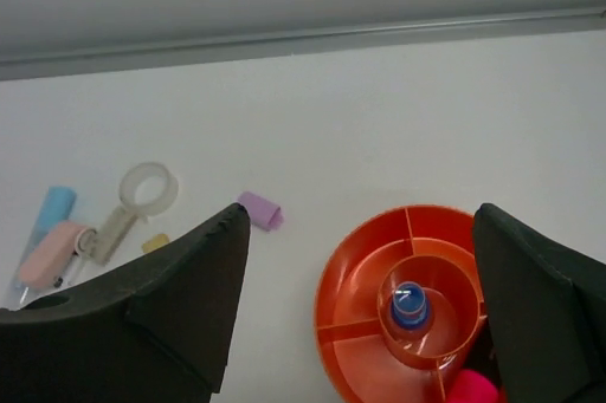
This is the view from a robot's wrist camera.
How far ahead of your fingertips is the metal rail at (337, 39), counting only the way the gripper faces?
[a] 55.5 centimeters
[b] 79.8 centimeters
[c] 38.6 centimeters
[d] 26.8 centimeters
-> c
distance gripper fingertips→the pink marker at (470, 402)?
[a] 10.0 centimeters
[b] 33.8 centimeters
[c] 62.1 centimeters
[d] 18.4 centimeters
-> d
Along the line the hand is pointing, how far ahead of the fingertips does the small blue bottle at (411, 304) lie?
[a] 3.8 centimeters
[b] 1.9 centimeters
-> b
Relative to my fingertips, how far to the side is the metal rail at (337, 39)?
[a] 2.9 centimeters left
[b] 2.9 centimeters right
-> a
Should you shift left or right to be lined up with the small blue bottle at (411, 304)?
[a] right
[b] left
-> a
